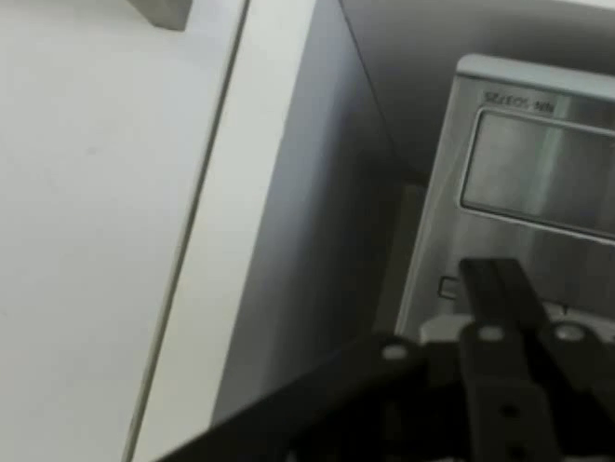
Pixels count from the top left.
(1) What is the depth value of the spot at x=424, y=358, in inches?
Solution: It's 4.8 in away.
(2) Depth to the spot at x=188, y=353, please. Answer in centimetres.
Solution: Depth: 19.0 cm.
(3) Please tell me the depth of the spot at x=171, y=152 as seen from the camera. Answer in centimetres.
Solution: 19.8 cm.
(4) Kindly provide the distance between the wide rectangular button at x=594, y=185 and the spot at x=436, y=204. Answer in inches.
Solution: 1.7 in
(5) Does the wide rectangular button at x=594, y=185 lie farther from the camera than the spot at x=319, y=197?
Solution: No
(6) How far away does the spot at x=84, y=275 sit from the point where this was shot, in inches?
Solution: It's 7.8 in away.
